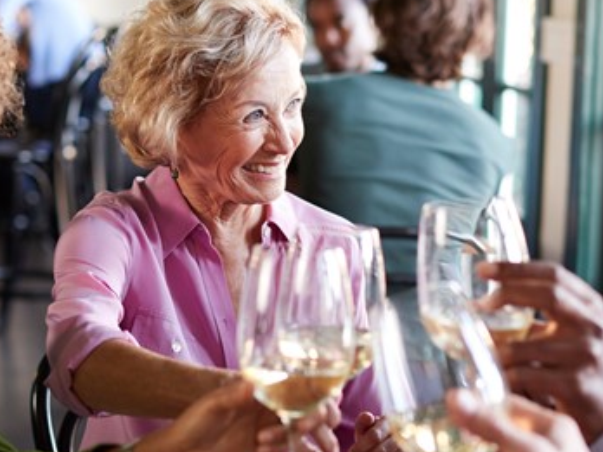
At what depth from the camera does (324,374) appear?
1.45 metres

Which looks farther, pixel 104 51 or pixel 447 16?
pixel 104 51

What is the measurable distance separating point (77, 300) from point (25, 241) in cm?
671

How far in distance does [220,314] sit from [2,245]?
22.8 ft

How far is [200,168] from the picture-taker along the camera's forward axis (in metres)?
2.40

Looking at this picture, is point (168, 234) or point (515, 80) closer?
point (168, 234)

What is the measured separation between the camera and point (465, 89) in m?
5.81

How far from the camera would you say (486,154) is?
4.07 m

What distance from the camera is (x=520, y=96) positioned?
16.8 feet

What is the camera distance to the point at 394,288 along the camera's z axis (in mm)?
3546

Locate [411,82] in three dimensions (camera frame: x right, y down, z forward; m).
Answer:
(0.29, -0.38, 4.20)

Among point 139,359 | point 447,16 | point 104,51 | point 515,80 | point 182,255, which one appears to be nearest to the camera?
point 139,359

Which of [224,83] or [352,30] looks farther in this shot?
[352,30]

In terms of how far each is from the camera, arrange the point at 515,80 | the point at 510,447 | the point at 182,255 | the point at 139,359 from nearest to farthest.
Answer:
the point at 510,447, the point at 139,359, the point at 182,255, the point at 515,80

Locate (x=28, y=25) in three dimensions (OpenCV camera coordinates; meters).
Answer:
(-1.35, -0.99, 7.92)

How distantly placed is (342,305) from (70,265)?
0.86m

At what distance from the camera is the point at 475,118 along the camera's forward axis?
4079mm

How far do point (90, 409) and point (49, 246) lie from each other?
6.68m

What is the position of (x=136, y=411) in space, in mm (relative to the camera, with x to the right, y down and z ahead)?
(-206, 231, 1973)

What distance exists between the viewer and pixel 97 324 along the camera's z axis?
210cm

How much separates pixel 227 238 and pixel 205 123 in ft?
0.58

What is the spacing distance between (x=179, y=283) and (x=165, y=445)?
0.73 meters

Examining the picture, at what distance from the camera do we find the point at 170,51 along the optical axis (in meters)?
2.40
